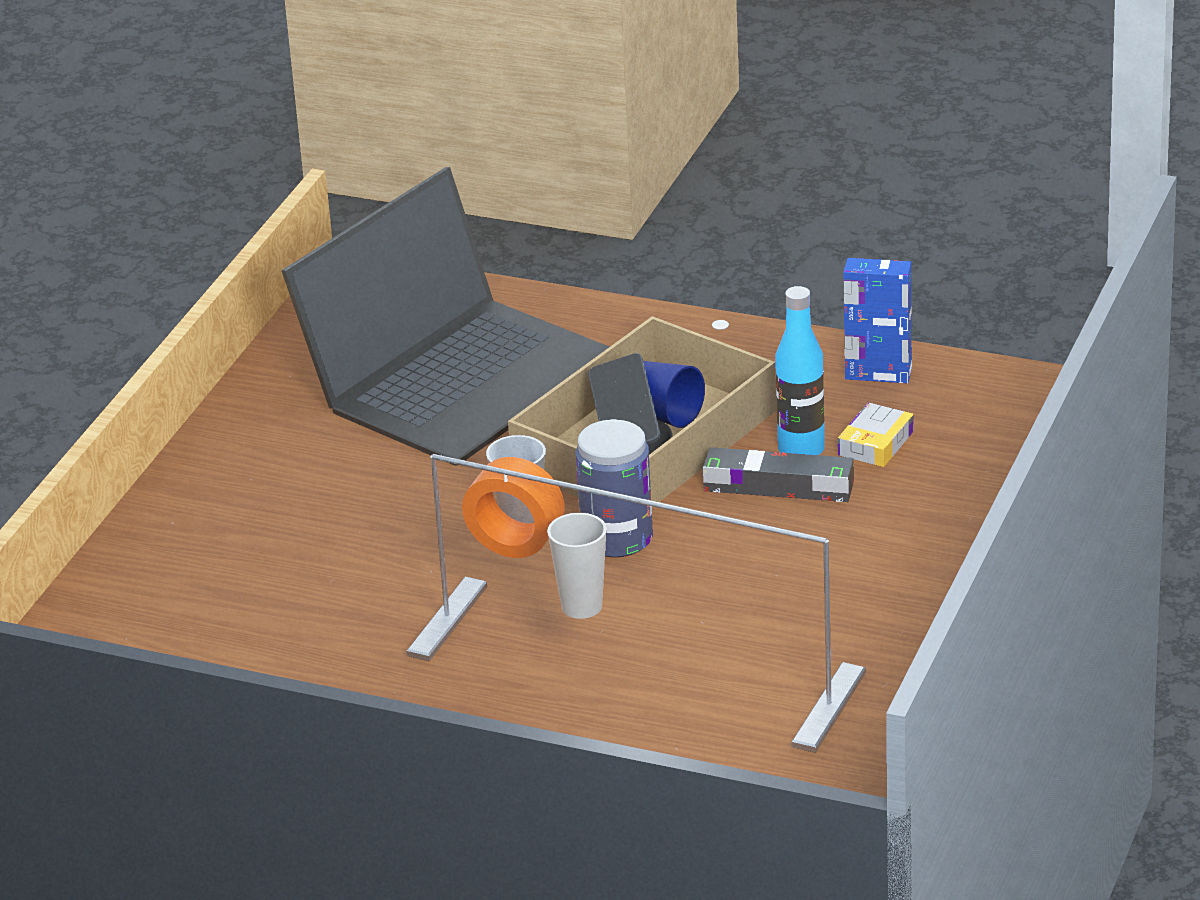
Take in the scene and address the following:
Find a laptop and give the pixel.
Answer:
(423, 328)

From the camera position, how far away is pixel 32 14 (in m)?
7.557

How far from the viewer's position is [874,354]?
501.0cm

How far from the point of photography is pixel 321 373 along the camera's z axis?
500.7cm

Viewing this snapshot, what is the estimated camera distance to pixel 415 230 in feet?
16.779

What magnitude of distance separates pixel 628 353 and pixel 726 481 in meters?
0.287

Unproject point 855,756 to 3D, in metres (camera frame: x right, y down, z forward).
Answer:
(0.292, 0.350, 4.387)

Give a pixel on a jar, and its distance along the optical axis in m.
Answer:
[620,471], 4.656 m

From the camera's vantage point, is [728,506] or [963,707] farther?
[728,506]

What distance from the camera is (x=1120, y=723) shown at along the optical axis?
5092 millimetres

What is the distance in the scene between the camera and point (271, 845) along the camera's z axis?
4.408 meters

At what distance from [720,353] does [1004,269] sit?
1689 mm

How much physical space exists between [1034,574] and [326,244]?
1107 mm

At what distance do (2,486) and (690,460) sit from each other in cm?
171.1

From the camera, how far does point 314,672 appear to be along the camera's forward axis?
456.9 cm

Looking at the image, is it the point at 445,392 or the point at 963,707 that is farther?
the point at 445,392

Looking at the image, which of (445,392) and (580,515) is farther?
(445,392)

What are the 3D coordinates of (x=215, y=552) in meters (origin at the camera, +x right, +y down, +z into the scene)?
(-0.479, 0.128, 4.784)

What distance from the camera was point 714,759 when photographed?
4.395m
